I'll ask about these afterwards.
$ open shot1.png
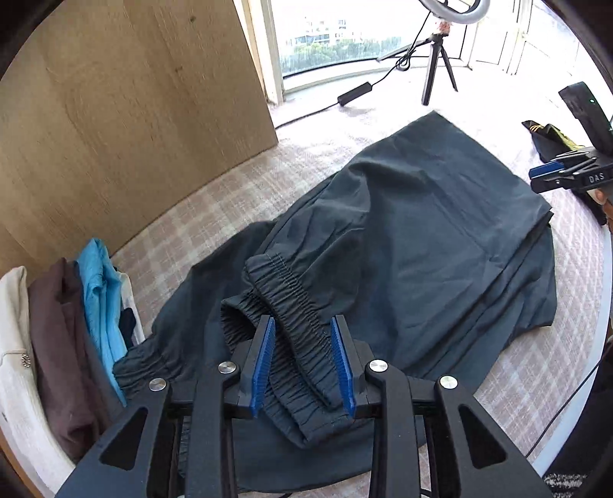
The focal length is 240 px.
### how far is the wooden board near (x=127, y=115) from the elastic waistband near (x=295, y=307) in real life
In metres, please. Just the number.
0.234

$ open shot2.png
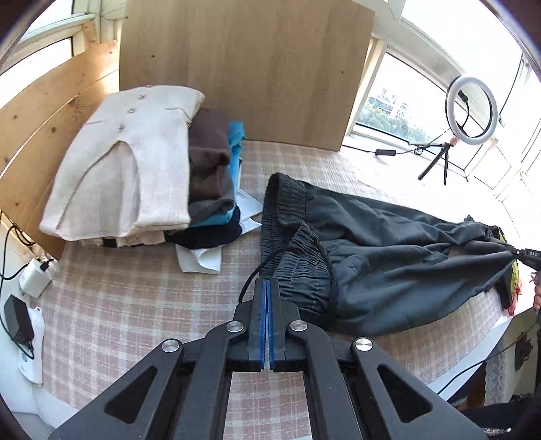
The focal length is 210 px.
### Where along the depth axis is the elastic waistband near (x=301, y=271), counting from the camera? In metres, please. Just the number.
0.175

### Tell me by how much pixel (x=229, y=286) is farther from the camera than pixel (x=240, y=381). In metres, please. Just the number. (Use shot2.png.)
0.061

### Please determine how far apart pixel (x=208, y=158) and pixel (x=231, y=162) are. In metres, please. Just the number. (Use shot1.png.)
0.029

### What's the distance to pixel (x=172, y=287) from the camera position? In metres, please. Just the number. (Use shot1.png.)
0.185

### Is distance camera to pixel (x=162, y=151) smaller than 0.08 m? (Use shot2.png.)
No.

